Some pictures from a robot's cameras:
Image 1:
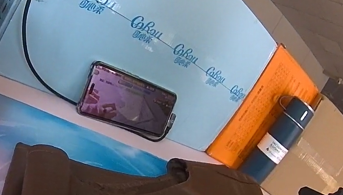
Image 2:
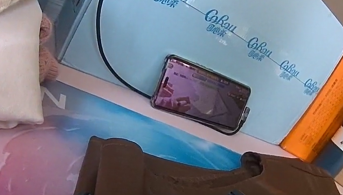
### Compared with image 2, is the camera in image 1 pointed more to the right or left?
Right.

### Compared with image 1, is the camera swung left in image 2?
Yes.

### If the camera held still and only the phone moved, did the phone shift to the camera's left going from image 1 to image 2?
No.

